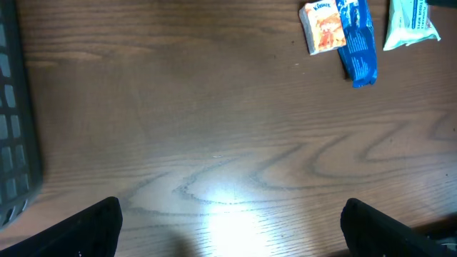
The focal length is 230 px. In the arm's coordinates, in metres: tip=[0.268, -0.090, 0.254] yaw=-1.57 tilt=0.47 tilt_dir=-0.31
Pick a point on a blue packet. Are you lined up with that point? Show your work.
Blue packet: pixel (358, 53)
Going straight down, the gripper lands at: (203, 149)
Offset right in the picture ≈ 0.233 m
Offset up in the picture ≈ 0.148 m
Picture right, in the arm's axes = (cos(yaw), sin(yaw)) = (cos(-1.57), sin(-1.57)) = (0.001, -1.000)
Picture up, in the arm's axes = (-sin(yaw), cos(yaw)) = (1.000, 0.001)
Move = offset right × picture right + offset up × picture up = 0.233 × (0.001, -1.000) + 0.148 × (1.000, 0.001) = (0.148, -0.233) m
Target = tip + move = (0.268, -0.090) + (0.148, -0.233) = (0.416, -0.323) m
Length of the move = √(0.148² + (-0.233)²) = 0.276 m
Lined up (within 0.02 m)? 0.276 ≥ 0.02, so no
